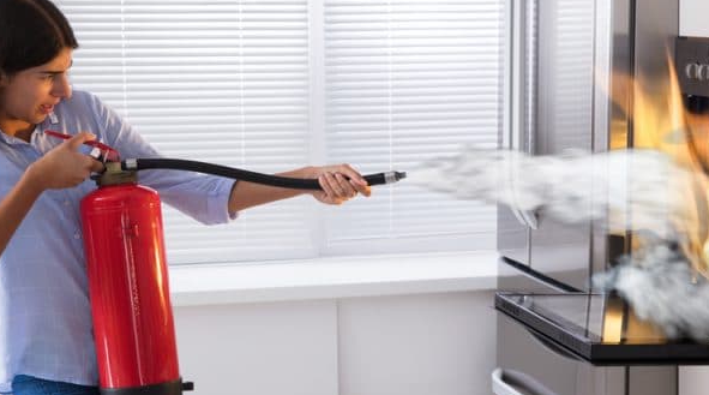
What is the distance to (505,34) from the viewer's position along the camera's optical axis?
119 inches

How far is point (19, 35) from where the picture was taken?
81.5 inches

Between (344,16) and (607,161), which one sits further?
(344,16)

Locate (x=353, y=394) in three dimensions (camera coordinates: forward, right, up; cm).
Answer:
(337, 0, -51)

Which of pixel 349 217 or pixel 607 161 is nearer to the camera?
pixel 607 161

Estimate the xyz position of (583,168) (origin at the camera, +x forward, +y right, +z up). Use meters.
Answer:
(2.71, 0.47, 0.06)

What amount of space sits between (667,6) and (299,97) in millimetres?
1192

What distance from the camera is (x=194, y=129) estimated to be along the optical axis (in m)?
3.46

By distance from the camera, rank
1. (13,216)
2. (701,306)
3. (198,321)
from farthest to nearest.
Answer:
(198,321) > (701,306) > (13,216)

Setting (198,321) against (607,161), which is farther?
(198,321)

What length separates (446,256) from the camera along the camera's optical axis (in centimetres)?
363

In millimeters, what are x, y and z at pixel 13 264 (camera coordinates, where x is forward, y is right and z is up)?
(2095, -544, -107)

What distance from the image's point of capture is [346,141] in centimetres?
357

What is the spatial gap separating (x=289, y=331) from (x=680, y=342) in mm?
1352

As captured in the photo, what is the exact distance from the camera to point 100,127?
2294 millimetres

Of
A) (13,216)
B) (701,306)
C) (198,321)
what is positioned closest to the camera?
(13,216)

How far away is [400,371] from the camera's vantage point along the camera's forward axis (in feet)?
11.1

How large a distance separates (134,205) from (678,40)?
1.19 m

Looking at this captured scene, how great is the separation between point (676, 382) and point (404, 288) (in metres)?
0.78

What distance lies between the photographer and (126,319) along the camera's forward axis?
6.74 feet

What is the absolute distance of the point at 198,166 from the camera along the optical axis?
2131 mm

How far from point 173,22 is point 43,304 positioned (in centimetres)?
145

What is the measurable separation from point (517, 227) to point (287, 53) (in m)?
0.83
